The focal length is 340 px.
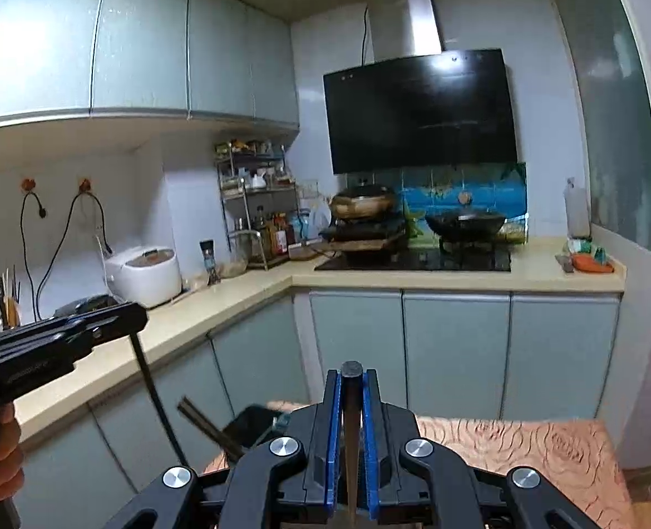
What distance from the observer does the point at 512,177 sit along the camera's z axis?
52.46 inches

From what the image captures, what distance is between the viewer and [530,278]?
915 millimetres

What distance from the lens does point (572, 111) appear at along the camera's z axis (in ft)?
3.659

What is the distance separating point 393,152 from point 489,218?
561mm

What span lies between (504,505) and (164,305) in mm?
1269

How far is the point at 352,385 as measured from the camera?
10.8 centimetres

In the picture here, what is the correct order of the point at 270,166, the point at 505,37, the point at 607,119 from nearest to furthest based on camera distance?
1. the point at 607,119
2. the point at 505,37
3. the point at 270,166

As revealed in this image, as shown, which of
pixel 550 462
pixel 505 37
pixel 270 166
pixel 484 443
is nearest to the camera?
pixel 550 462

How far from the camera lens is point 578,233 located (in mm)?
1153

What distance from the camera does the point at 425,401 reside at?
3.862 feet

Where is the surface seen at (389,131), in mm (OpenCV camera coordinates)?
(274, -601, 1441)

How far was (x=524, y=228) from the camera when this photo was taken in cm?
135.6

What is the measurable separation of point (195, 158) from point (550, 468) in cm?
155.7

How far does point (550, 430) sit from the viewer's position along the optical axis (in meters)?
0.428

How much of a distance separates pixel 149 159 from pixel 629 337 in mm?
1833

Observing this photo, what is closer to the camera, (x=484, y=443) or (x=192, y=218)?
(x=484, y=443)

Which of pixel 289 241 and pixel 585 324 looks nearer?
pixel 585 324

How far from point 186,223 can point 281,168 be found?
602 millimetres

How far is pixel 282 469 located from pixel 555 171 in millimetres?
1610

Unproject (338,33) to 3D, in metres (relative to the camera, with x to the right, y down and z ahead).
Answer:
(0.040, -1.230, 1.519)

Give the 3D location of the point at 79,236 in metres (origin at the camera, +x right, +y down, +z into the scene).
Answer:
(-1.016, -0.144, 1.145)

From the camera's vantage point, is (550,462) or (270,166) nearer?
(550,462)

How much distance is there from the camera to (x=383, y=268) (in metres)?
1.222
